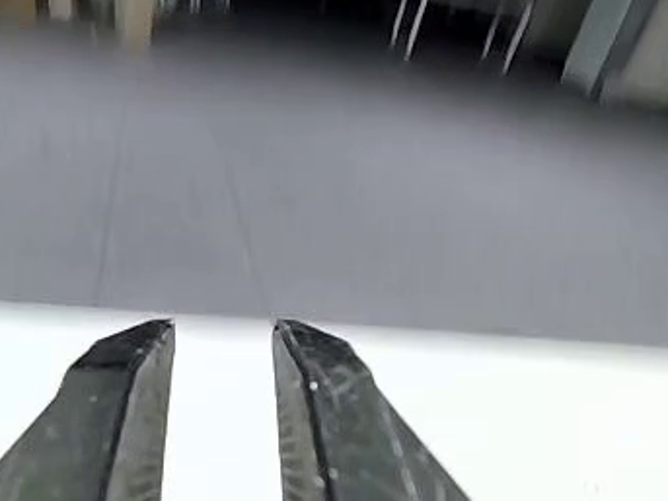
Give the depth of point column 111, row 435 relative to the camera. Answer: 59 mm
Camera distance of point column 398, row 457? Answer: 63 mm
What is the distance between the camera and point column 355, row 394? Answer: 70 mm
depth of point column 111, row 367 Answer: 69 mm
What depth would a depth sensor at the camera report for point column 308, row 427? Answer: 66 mm
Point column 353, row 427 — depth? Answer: 65 mm
